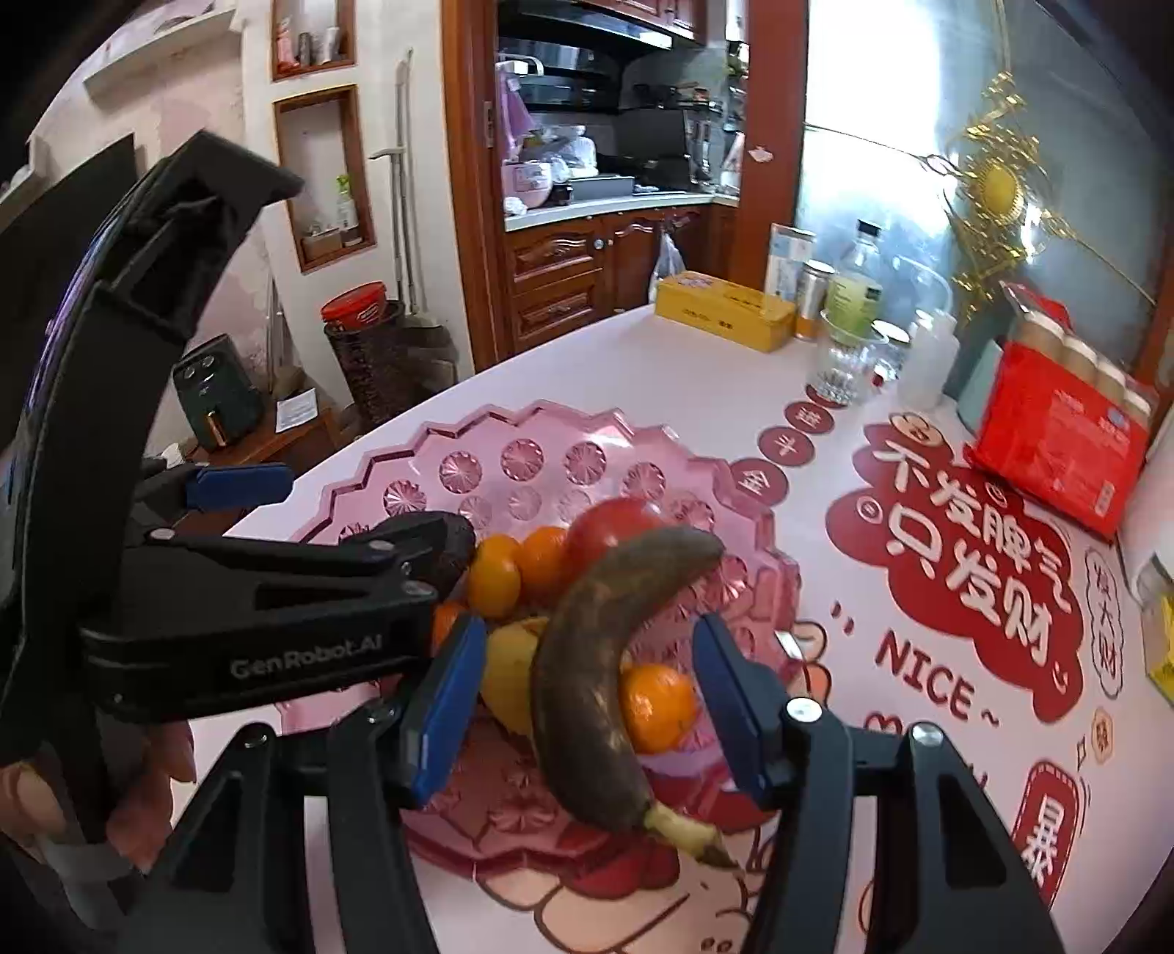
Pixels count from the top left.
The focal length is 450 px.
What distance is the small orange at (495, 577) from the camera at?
Its depth is about 23.6 centimeters.

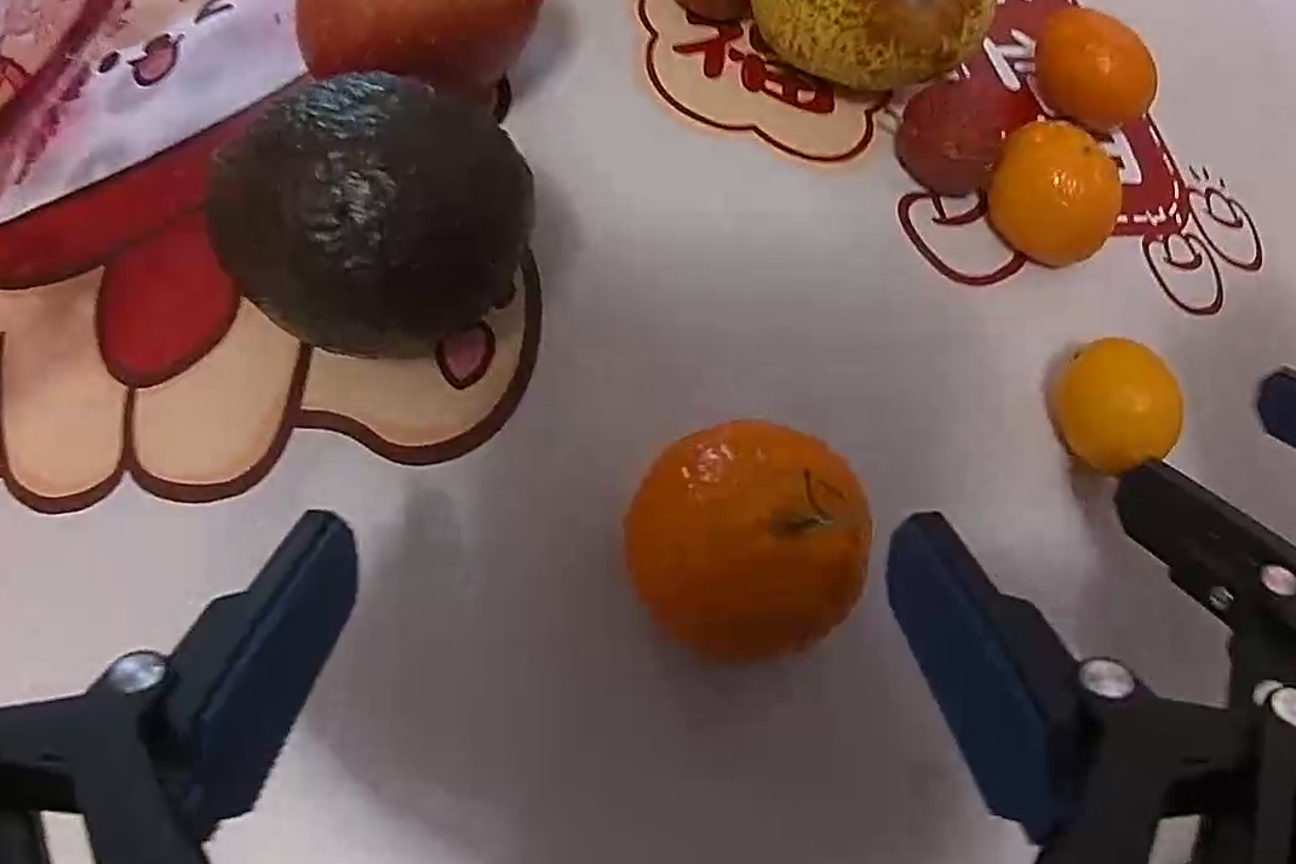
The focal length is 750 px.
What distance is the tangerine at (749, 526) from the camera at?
Its depth is about 11.6 centimeters.

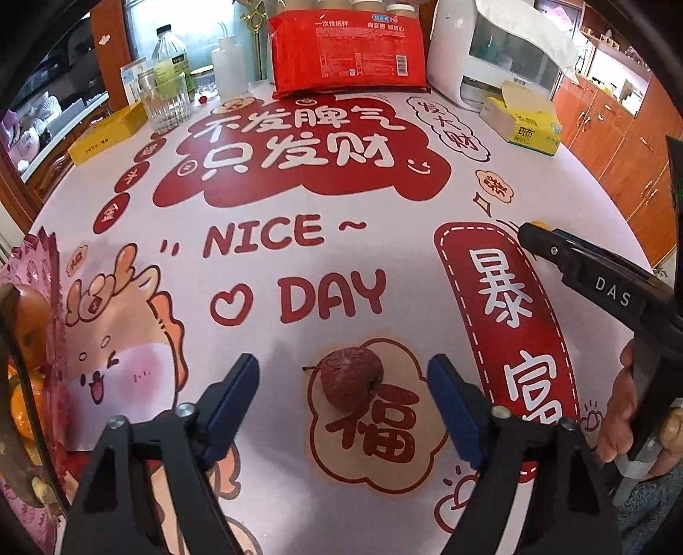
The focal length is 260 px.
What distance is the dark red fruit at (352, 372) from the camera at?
Its depth is about 11.3 centimeters.

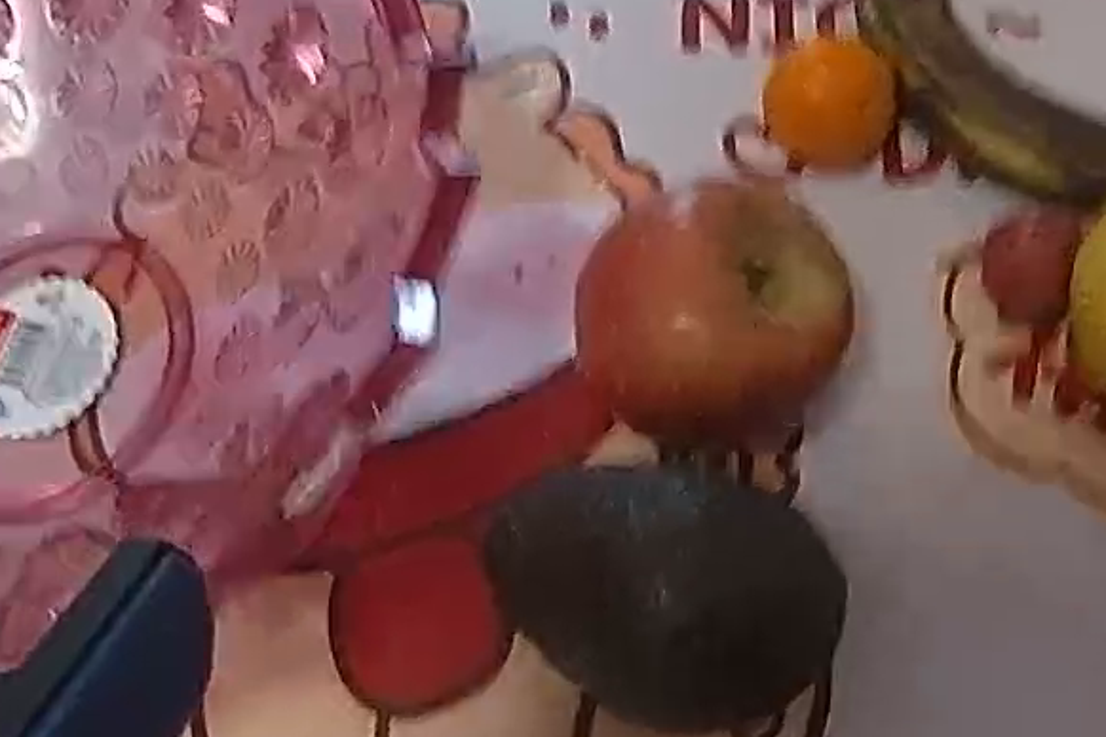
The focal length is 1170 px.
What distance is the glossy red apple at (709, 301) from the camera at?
Its depth is about 25.6 centimeters.

